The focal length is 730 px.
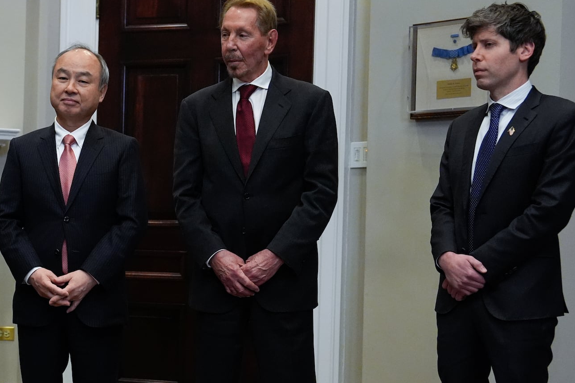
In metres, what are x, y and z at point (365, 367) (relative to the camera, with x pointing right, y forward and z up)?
(0.34, 3.24, -0.77)

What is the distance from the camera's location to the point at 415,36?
316cm

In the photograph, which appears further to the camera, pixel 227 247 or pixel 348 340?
pixel 348 340

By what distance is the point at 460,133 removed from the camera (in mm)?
2341

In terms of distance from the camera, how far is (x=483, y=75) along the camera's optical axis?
2.23 m

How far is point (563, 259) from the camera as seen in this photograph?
2866 mm

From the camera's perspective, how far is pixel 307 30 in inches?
138

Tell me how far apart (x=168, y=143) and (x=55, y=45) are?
2.70 feet

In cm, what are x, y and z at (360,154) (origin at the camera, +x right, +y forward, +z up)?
(34, 341, 17)

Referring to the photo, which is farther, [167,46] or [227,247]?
[167,46]

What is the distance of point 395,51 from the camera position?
323 centimetres

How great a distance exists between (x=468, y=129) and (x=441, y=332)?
2.07 ft

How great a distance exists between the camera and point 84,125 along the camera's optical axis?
8.27 feet

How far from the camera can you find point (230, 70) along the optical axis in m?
2.43

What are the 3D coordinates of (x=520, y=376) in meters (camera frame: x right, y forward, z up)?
(0.64, 2.03, -0.51)

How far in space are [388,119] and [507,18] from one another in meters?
1.06

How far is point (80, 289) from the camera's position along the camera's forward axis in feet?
7.47

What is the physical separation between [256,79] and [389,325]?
1.33 metres

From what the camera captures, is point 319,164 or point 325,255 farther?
point 325,255

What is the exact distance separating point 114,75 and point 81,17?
0.35 m

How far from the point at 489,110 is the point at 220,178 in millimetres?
866
